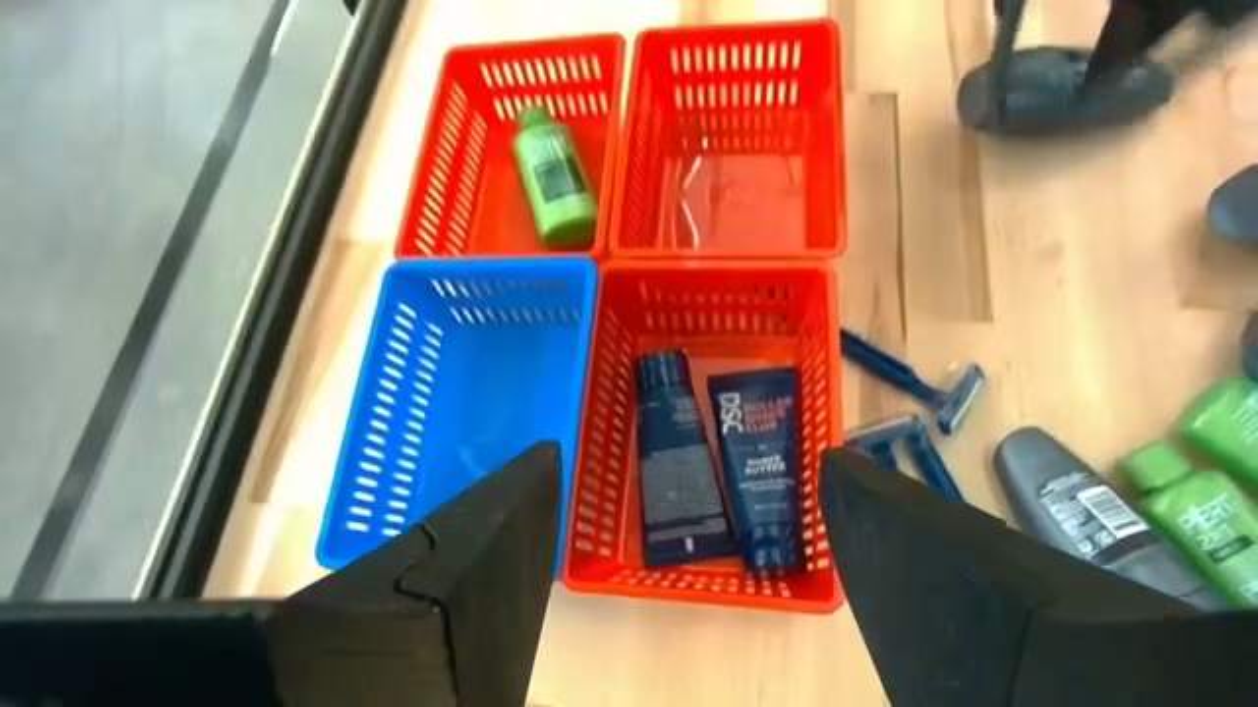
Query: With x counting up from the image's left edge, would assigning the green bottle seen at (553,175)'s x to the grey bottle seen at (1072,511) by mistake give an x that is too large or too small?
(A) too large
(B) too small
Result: (B) too small
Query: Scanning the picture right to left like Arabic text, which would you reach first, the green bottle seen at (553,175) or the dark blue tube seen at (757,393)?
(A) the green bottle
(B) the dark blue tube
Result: (B) the dark blue tube
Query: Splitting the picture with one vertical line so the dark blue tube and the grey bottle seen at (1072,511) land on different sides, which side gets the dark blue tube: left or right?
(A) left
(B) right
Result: (A) left
